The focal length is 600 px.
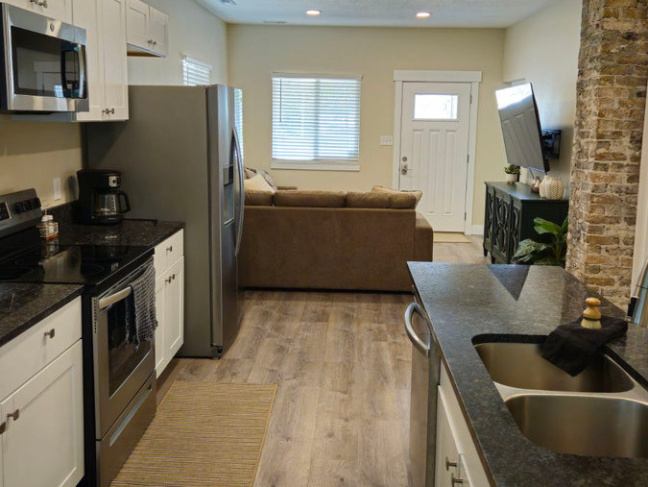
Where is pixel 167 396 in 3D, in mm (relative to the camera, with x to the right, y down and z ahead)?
(-872, 844, 3436)

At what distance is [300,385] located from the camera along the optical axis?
11.8 ft

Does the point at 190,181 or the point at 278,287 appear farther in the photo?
the point at 278,287

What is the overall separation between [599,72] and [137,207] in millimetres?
3091

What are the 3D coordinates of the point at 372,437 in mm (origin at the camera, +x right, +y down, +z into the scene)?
(241, 959, 3057)

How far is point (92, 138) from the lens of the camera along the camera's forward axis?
3727mm

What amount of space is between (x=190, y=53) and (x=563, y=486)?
570 cm

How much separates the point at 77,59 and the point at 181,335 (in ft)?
6.02

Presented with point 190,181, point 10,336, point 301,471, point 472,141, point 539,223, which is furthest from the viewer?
point 472,141

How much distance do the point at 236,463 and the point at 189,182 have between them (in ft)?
5.51

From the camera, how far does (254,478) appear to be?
8.89 ft

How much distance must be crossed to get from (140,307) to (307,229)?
250cm

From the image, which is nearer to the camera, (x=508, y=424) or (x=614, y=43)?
(x=508, y=424)

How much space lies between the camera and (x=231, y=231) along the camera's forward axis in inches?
159

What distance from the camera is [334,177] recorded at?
7984 millimetres

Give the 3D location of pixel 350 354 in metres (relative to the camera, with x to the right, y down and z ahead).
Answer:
(0.18, 0.73, 4.04)

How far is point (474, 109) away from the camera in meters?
7.72

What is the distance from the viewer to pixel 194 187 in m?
3.69

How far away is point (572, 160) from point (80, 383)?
11.3 ft

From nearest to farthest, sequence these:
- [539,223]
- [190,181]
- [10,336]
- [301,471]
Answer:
[10,336], [301,471], [190,181], [539,223]

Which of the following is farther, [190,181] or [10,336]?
[190,181]

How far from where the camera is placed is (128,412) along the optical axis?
2792 mm

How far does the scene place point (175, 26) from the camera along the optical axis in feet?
17.7
